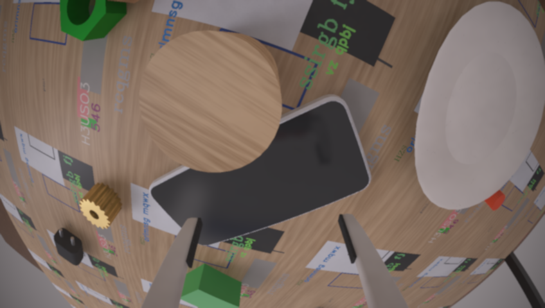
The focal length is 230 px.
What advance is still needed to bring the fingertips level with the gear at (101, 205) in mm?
21 mm
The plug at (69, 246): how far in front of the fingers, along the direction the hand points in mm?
25 mm
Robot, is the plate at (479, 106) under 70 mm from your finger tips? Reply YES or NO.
NO
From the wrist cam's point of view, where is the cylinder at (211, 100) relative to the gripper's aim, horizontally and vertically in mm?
19 mm left / 67 mm up
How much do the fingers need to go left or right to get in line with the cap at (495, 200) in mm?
203 mm right
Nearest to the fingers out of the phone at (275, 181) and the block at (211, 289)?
the phone
